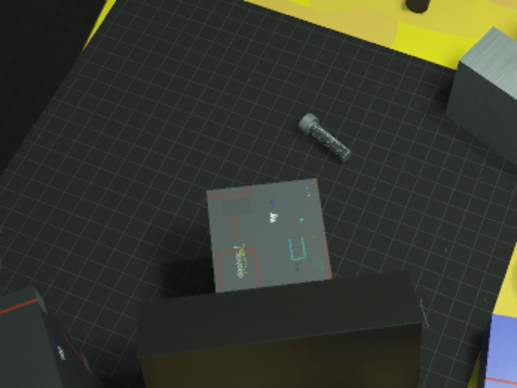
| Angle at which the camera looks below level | 60° |
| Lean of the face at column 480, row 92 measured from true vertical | 0° |
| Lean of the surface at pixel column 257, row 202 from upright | 90° |
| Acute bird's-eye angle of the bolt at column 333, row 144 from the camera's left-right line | 46° |
